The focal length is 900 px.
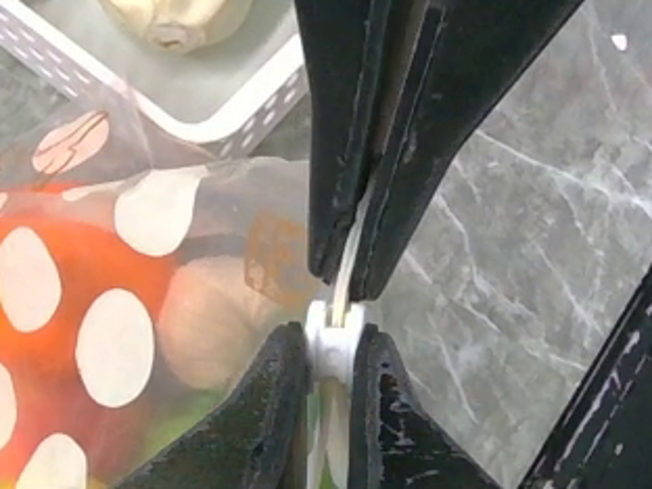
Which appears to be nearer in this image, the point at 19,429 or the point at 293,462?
the point at 293,462

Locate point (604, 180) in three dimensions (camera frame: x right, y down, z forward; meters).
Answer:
(0.137, -0.031, 0.435)

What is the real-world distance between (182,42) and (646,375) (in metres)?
0.255

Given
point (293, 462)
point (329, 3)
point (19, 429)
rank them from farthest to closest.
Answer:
1. point (19, 429)
2. point (329, 3)
3. point (293, 462)

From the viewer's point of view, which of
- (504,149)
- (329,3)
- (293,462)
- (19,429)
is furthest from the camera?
(504,149)

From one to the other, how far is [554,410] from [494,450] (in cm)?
3.4

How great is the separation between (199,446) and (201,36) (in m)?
0.318

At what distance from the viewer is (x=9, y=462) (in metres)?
0.252

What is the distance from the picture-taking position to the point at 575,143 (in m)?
0.441

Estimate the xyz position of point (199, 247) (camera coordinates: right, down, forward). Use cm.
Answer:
(-3.0, 0.1, 21.8)

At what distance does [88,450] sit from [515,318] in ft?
0.752

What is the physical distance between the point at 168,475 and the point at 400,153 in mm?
59

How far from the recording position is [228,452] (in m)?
0.093

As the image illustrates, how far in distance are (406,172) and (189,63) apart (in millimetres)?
322

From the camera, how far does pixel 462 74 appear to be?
113 millimetres

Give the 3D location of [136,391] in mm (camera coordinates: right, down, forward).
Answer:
(-46, 37, 227)

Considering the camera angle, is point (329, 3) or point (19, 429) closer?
point (329, 3)

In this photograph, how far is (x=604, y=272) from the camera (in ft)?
1.377

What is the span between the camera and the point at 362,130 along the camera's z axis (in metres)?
0.125

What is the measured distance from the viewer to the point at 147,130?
1.099 feet

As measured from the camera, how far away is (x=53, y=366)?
0.804ft

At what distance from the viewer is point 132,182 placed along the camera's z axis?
239mm
